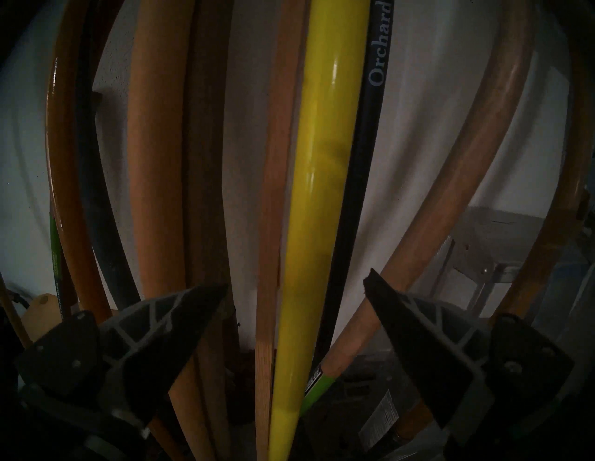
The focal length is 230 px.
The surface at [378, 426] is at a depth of thirty-six centimetres.
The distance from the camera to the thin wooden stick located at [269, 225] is twenty-one centimetres.
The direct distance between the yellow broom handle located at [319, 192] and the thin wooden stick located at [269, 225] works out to twelve centimetres.
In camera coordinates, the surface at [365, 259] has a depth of thirty-seven centimetres.
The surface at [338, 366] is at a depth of twenty-seven centimetres.
